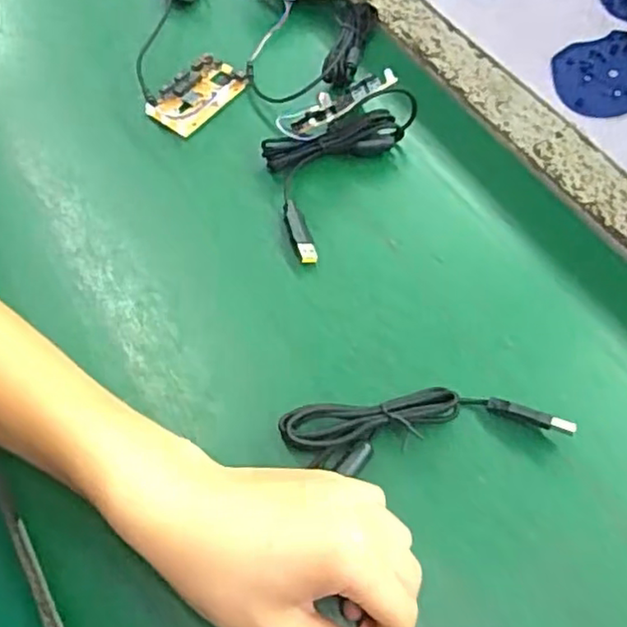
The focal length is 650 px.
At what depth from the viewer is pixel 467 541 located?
35.6 centimetres

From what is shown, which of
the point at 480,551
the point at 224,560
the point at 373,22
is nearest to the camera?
the point at 224,560

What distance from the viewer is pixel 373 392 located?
0.394 m

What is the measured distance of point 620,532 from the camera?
354mm

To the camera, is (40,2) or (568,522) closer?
(568,522)

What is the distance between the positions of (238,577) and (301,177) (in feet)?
0.947

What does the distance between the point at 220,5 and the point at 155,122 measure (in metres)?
0.157

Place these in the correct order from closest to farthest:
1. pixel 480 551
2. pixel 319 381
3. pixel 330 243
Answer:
pixel 480 551 → pixel 319 381 → pixel 330 243

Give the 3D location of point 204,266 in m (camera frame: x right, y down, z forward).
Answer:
(-0.075, -0.033, 0.442)

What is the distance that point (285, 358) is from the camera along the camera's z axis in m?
0.406

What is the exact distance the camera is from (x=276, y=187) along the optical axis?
470mm

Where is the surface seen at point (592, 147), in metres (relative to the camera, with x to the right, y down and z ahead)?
(0.207, -0.123, 0.491)

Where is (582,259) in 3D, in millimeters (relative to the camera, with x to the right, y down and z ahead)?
(179, -36, 440)

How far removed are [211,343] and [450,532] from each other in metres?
0.180

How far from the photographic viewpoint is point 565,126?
50.1 cm

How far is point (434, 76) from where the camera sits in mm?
525

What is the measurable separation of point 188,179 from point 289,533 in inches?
11.52

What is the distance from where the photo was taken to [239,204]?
1.533 ft

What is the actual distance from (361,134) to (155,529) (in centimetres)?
31.4

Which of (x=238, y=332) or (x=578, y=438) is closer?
(x=578, y=438)

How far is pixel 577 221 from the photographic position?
456 millimetres

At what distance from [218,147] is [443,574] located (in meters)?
0.333

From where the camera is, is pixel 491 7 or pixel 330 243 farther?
pixel 491 7
